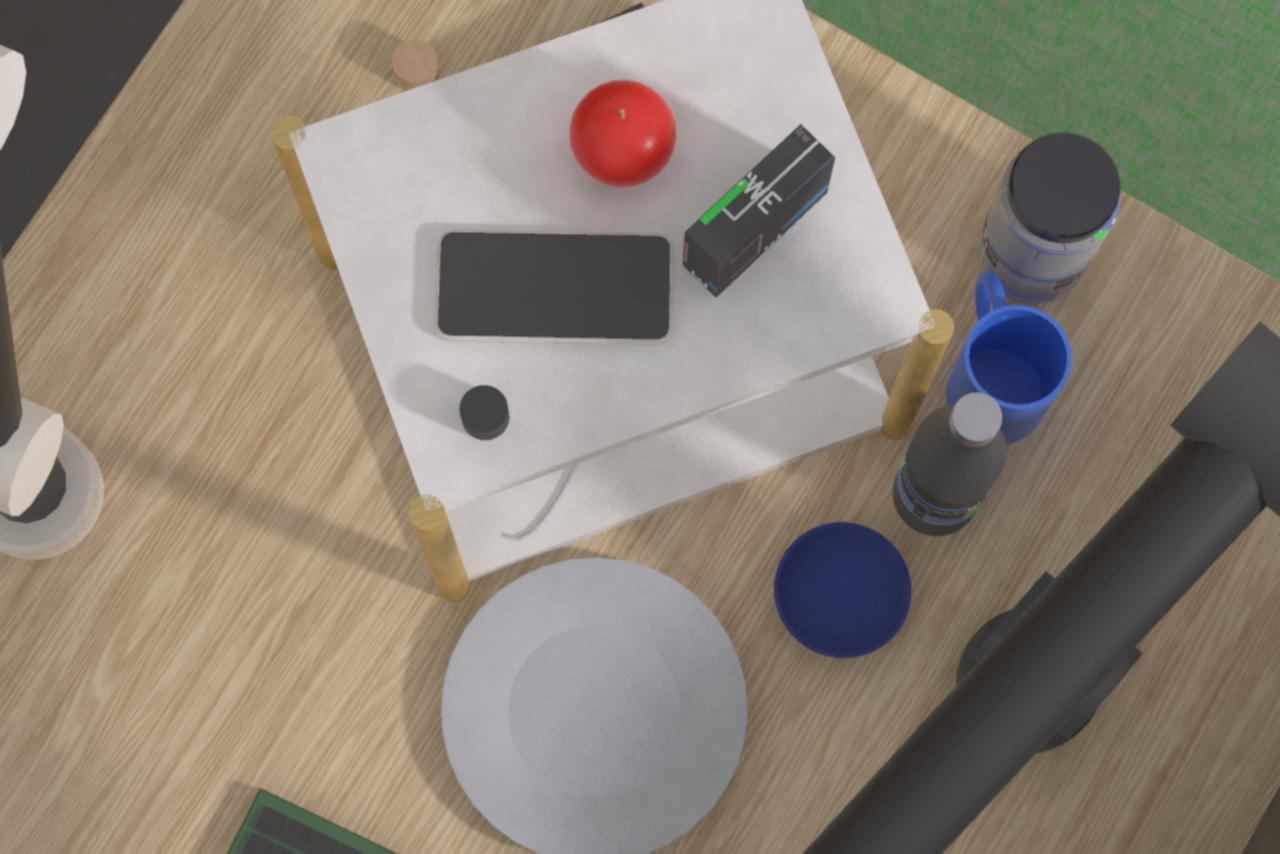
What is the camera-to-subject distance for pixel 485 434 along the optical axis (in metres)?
1.616

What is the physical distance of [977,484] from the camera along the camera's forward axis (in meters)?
1.743

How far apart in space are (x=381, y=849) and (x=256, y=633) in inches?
6.75

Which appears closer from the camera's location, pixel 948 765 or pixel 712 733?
pixel 948 765

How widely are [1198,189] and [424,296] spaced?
1139 mm

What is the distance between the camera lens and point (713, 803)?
1827mm

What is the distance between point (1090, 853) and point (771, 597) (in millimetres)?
272

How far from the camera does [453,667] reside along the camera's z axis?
72.72 inches

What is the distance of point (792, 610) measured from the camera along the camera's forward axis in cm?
186.4

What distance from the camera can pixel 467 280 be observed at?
164.5cm

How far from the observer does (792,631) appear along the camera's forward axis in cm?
185.1

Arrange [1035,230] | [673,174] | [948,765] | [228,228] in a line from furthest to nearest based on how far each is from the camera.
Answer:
1. [228,228]
2. [1035,230]
3. [673,174]
4. [948,765]

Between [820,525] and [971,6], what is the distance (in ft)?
2.592

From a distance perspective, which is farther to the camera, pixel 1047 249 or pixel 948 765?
pixel 1047 249

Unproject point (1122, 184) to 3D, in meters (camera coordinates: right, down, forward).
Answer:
(0.466, -0.234, 2.669)

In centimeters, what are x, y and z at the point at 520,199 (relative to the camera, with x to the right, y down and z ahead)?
(-7.2, -13.7, 166.5)

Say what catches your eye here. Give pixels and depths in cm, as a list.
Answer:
- plate (594, 709): 185.5 cm

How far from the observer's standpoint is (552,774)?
72.65 inches
